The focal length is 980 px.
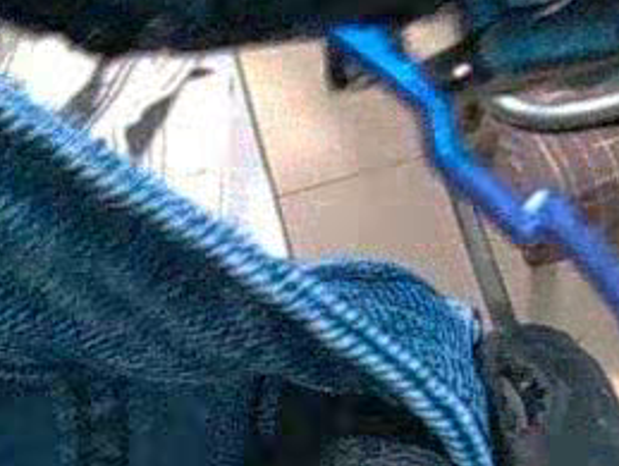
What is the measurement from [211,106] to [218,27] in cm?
32.3

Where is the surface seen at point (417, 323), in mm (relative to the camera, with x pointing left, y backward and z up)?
(-9, -77, -7)

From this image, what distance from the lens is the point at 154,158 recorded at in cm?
45.5

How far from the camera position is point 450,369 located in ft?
0.246

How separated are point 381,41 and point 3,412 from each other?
0.285ft

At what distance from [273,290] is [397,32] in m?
0.101

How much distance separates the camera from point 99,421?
10.8 cm

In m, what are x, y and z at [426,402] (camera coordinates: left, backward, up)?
(-0.009, -0.071, -0.013)

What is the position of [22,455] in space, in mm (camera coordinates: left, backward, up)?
(33, -114, -26)

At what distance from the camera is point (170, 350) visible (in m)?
0.079

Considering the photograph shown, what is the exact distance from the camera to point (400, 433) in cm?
7.1

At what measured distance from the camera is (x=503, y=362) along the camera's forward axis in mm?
80

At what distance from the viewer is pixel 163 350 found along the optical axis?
80 mm

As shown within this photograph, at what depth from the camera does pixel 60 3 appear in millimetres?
139

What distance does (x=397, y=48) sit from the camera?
0.555 feet

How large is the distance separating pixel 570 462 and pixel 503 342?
16 millimetres
